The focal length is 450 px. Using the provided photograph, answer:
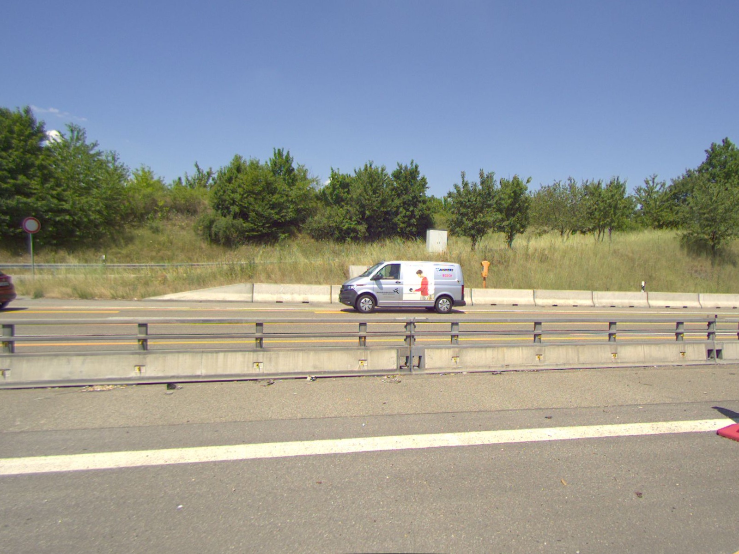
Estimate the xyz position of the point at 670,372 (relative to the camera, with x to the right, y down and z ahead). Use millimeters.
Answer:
(4830, 1475, 6985)

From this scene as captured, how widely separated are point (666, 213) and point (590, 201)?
11.4 m

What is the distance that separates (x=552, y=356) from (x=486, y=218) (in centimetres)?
2278

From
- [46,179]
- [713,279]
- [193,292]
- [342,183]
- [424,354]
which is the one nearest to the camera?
[424,354]

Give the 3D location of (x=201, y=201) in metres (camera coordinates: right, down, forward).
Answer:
(-15.05, -6.50, 42.03)

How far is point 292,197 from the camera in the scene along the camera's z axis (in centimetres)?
4189

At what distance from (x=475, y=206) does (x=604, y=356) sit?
963 inches

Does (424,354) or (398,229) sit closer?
(424,354)

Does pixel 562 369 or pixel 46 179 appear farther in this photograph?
pixel 46 179

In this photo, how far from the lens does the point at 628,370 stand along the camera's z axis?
23.8 feet

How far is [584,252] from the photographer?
30.3 metres

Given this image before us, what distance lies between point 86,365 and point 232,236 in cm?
3313

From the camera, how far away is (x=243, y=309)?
17.0m

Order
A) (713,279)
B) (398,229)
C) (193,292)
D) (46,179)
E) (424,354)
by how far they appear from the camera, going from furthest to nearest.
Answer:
(398,229), (46,179), (713,279), (193,292), (424,354)

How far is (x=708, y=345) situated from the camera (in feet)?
27.0

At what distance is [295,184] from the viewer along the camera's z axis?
41.4m

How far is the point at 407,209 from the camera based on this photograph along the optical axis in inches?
1787

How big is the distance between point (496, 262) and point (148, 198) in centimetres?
2914

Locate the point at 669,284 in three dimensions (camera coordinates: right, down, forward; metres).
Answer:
(19.37, 0.47, 28.22)

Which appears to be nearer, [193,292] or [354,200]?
[193,292]

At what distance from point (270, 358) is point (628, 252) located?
1239 inches

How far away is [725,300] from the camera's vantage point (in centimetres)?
2542

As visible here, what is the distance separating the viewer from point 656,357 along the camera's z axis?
25.9 feet
